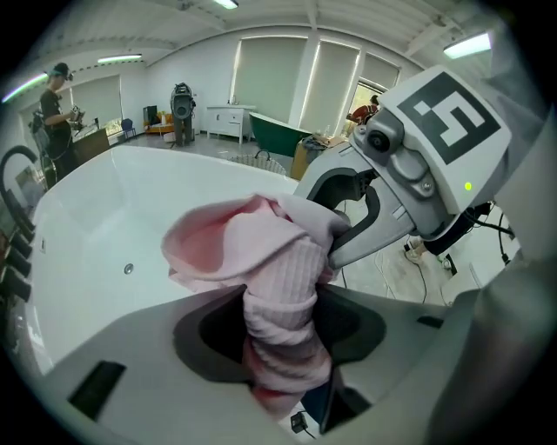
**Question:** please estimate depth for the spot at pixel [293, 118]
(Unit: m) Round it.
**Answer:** 2.4 m

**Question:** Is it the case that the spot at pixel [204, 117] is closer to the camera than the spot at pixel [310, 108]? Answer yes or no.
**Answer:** no

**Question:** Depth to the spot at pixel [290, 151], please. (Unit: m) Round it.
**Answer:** 2.3 m

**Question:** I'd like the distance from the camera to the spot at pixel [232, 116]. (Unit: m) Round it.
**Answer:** 2.2 m

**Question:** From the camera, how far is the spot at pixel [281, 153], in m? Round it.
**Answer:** 2.4 m

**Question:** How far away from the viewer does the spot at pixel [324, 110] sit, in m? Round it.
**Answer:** 2.1 m

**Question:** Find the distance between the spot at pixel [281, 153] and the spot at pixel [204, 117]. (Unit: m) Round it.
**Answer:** 2.6 m

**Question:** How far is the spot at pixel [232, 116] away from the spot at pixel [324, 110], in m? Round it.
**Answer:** 1.9 m

